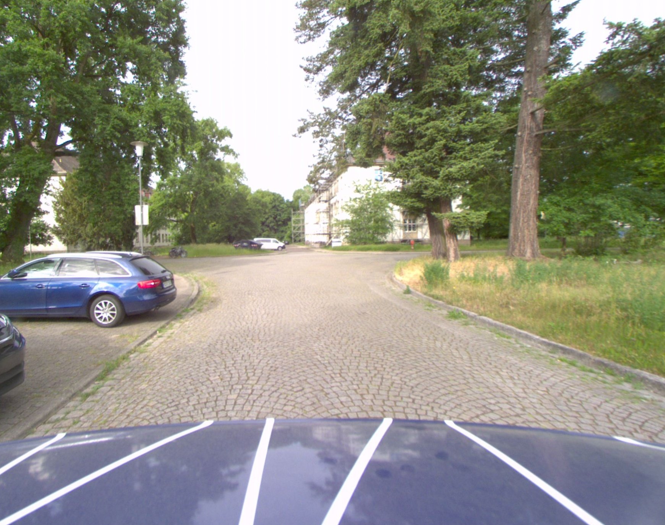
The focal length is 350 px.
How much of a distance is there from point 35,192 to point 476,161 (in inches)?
821

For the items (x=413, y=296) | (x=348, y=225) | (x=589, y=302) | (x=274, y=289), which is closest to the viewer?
(x=589, y=302)

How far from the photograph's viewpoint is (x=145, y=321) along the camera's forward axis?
727 centimetres

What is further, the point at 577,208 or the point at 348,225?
the point at 348,225

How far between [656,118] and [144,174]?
29.3 metres

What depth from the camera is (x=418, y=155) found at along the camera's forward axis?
561 inches

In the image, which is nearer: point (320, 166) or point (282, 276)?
point (282, 276)

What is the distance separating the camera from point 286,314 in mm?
8047

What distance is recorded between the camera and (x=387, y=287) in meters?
12.7

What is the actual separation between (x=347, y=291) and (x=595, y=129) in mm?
9878

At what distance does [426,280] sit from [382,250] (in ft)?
97.2

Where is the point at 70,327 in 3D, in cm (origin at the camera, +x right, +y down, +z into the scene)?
(-549, 137, 652)

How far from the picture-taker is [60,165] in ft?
142

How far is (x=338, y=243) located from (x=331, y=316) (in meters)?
42.1

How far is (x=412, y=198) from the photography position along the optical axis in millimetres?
15580

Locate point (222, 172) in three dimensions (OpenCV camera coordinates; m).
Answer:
(-18.81, -15.23, 55.90)

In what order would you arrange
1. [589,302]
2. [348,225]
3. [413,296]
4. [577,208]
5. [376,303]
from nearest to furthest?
[589,302] → [376,303] → [413,296] → [577,208] → [348,225]

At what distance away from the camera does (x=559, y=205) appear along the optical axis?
14641 millimetres

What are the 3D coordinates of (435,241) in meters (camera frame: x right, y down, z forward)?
(4.61, -0.99, 17.29)

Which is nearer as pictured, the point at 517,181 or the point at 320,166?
the point at 517,181

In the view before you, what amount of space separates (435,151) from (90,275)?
39.3 ft

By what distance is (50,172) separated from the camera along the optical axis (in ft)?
53.2

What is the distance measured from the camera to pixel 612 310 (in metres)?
6.48
